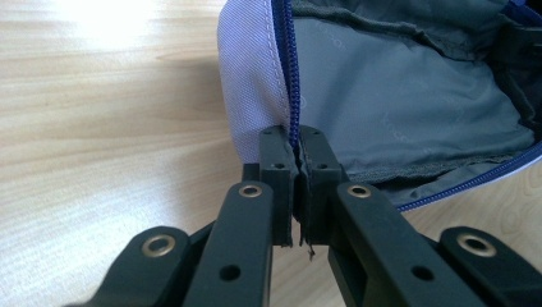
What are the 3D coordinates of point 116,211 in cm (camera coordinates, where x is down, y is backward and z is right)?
(3.3, -15.8, -8.8)

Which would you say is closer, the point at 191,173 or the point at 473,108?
the point at 191,173

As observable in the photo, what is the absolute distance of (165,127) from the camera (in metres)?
0.20

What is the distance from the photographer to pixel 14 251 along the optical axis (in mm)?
132

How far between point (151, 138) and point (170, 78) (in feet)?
0.19

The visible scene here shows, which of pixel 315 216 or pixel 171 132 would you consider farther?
pixel 171 132

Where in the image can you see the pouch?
(409, 90)

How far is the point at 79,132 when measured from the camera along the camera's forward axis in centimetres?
17.1

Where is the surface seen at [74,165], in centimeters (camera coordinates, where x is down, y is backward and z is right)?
(0.7, -16.1, -11.5)

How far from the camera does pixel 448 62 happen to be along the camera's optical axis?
216 millimetres

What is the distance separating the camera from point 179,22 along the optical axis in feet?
0.84

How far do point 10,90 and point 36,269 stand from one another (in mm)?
111

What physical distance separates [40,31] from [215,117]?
0.14 m

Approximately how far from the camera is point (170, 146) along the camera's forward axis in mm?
190

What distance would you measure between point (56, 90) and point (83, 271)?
11.8 centimetres

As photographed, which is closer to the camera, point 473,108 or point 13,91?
point 13,91

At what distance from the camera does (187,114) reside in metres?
0.21

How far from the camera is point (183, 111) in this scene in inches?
8.20
